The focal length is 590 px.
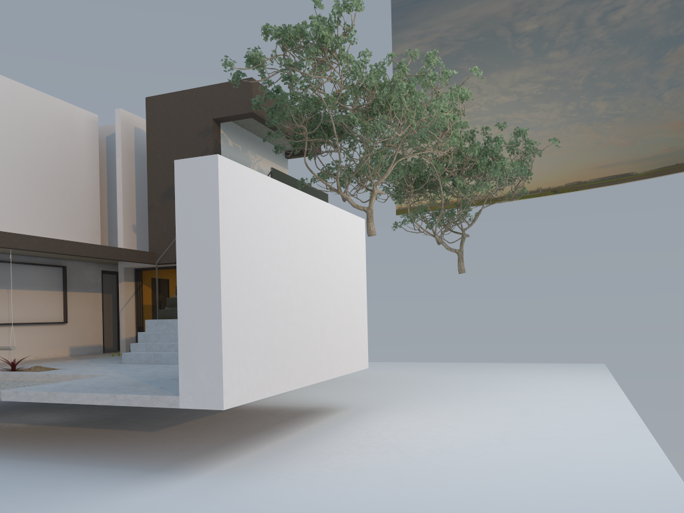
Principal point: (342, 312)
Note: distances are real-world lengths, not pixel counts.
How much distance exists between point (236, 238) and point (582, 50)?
18574 mm

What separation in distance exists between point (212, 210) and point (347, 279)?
3.36 m

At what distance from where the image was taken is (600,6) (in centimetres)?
1933

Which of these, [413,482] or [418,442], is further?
[418,442]

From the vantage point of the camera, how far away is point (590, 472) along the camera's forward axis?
17.7 feet

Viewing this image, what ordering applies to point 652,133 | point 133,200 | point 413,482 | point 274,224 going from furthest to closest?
1. point 652,133
2. point 133,200
3. point 274,224
4. point 413,482

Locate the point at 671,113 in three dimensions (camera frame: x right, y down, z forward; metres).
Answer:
(9.90, -5.96, 17.71)

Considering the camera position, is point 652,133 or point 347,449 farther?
point 652,133

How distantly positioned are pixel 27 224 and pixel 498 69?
671 inches

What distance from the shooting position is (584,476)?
5.26m

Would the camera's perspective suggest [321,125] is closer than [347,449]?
No

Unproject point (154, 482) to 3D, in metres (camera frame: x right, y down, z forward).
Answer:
(-1.71, 1.56, 5.38)

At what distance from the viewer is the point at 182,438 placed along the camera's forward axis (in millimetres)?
7342

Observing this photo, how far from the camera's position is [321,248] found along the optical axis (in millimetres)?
7677

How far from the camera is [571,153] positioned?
2006cm

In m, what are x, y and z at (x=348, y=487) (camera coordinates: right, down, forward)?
(0.05, 1.51, 5.10)

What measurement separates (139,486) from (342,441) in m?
2.48

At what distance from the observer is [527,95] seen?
21054 mm

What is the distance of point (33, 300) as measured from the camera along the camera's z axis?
12.5m

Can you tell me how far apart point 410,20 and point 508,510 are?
23.3 meters

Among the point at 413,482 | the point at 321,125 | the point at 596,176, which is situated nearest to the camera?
the point at 413,482

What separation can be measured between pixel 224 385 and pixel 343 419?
129 inches

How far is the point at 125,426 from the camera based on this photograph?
27.1 ft
